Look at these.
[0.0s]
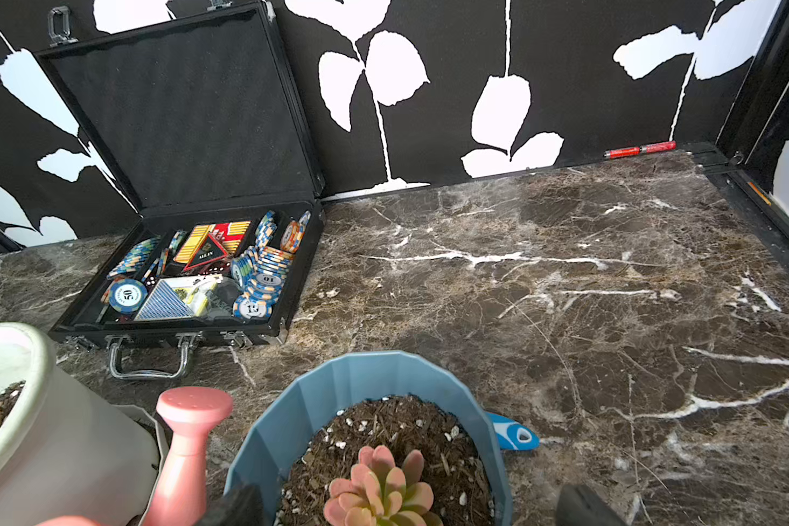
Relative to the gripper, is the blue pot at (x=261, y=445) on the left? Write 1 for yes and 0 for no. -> 1
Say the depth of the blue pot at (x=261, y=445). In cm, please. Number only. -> 19.5
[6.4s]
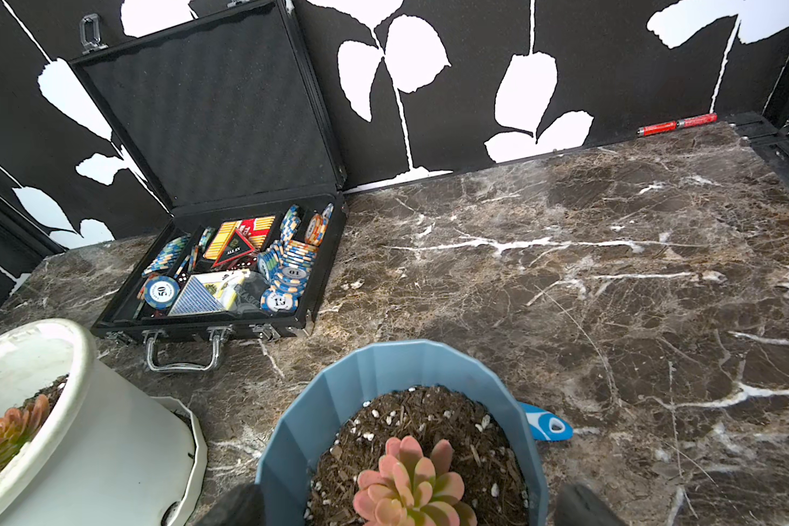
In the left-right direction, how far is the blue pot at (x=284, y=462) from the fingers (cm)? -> left: 6.4
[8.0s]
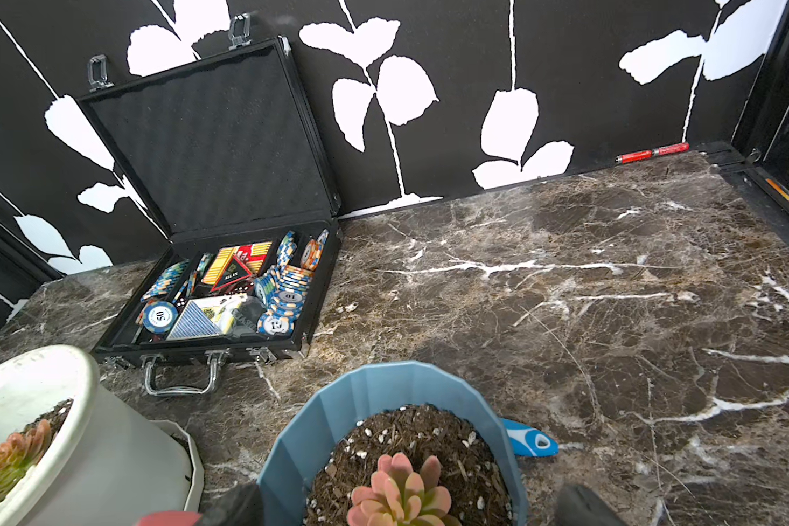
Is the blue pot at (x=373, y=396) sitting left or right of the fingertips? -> left
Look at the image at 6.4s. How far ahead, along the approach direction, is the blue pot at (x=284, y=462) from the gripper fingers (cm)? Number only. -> 7.1
